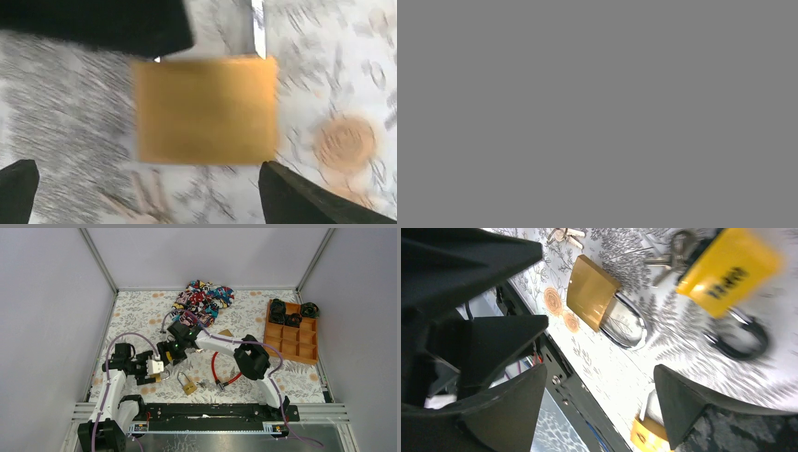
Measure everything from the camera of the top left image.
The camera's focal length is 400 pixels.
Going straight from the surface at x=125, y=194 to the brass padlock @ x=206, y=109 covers three inches.
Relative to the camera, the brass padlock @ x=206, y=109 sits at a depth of seven inches.
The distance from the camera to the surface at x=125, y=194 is nine inches.
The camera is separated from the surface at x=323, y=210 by four inches.
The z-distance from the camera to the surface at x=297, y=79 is seven inches.
